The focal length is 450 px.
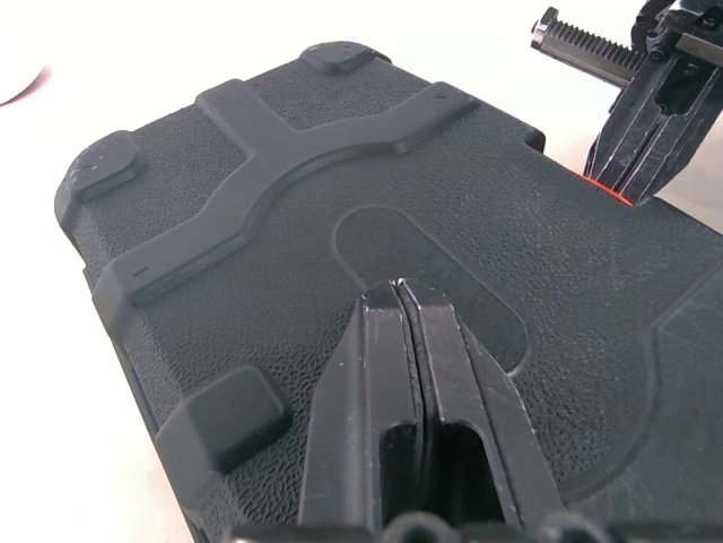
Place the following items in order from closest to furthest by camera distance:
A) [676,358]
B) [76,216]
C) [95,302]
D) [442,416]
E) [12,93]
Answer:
[442,416]
[676,358]
[95,302]
[76,216]
[12,93]

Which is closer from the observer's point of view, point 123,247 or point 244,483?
point 244,483

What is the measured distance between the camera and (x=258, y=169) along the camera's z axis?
149 mm

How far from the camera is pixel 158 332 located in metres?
0.116

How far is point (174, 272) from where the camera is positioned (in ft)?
0.408

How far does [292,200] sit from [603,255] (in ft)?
0.305

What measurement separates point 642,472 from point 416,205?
0.287ft

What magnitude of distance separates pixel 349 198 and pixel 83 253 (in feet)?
0.308

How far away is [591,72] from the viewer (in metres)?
0.162

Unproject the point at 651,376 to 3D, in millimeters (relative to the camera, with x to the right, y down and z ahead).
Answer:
(68, 24, 103)

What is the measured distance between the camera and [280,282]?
0.401 ft

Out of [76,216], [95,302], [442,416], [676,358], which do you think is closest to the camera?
[442,416]

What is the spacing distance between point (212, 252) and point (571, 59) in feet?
0.481

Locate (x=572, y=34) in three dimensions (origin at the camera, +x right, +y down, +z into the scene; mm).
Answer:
(78, -90, 164)

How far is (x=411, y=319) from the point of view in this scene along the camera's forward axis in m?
0.079

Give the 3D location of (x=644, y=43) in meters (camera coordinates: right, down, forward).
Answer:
(0.095, -0.078, 0.147)

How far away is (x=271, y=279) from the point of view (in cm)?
12.3

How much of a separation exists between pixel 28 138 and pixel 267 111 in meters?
0.179

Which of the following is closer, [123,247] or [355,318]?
[355,318]

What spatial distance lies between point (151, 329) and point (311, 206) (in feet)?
0.189

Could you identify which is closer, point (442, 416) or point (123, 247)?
point (442, 416)

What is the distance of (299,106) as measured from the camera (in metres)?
0.173

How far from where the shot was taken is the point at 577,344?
0.108 m
